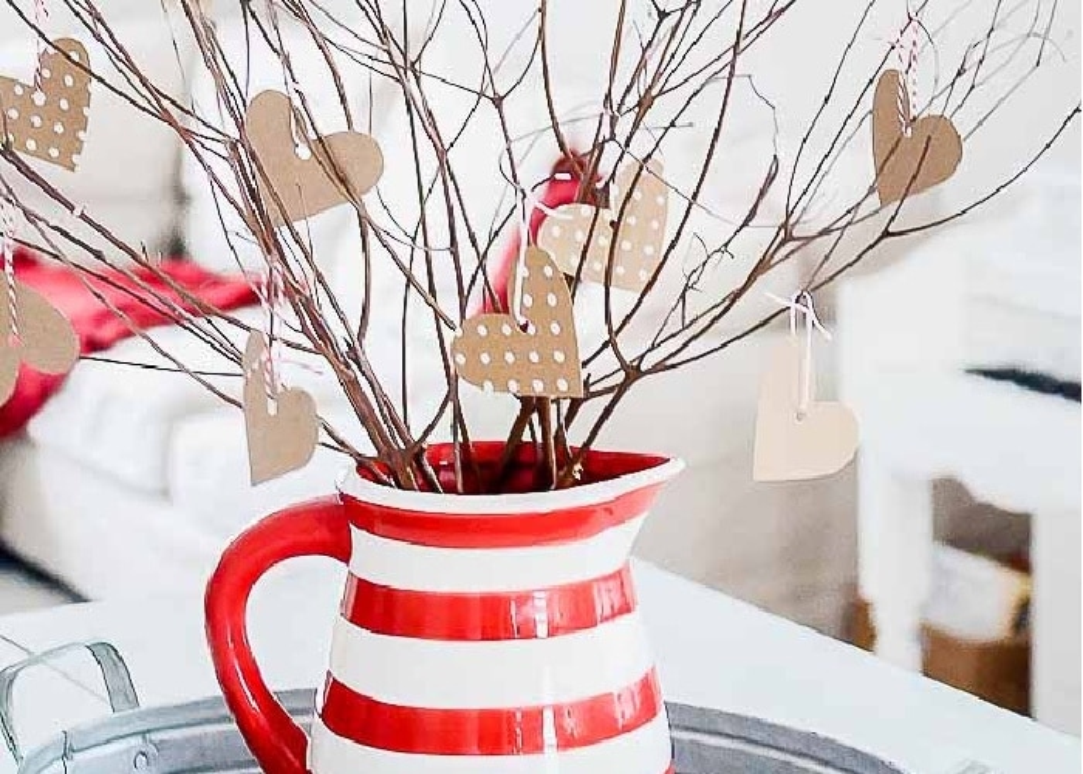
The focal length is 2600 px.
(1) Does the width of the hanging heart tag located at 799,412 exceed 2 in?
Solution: no
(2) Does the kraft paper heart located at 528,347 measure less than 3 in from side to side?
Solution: yes
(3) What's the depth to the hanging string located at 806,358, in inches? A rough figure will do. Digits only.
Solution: 41
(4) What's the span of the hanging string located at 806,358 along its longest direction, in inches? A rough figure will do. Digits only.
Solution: 2
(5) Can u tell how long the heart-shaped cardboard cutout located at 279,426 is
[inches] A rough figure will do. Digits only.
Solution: 2
